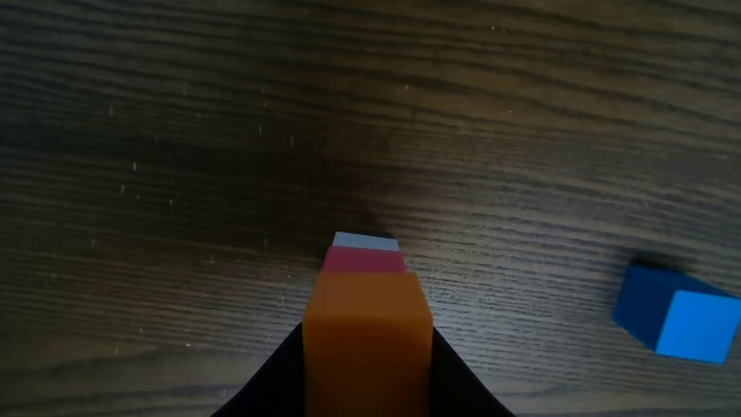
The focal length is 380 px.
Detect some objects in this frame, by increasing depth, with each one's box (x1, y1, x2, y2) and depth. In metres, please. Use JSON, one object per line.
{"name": "blue block", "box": [614, 265, 741, 364], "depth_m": 0.136}
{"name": "blue block", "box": [332, 232, 399, 251], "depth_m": 0.147}

